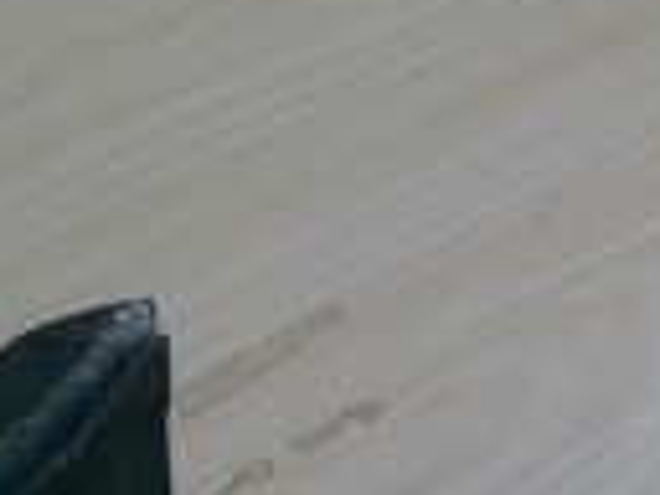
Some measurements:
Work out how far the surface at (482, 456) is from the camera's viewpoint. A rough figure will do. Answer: approximately 0.21 m
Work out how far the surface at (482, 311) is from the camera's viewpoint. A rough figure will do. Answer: approximately 0.24 m
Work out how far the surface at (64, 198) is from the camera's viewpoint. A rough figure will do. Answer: approximately 0.28 m
